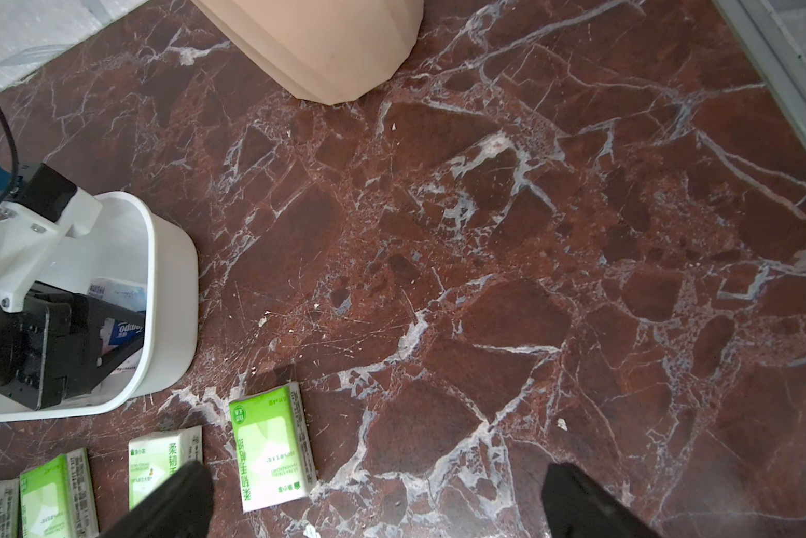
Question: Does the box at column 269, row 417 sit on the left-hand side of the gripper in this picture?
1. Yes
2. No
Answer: 1.

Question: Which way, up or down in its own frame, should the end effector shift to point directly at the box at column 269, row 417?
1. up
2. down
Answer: 2.

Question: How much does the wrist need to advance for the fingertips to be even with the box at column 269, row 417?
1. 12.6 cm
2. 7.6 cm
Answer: 1.

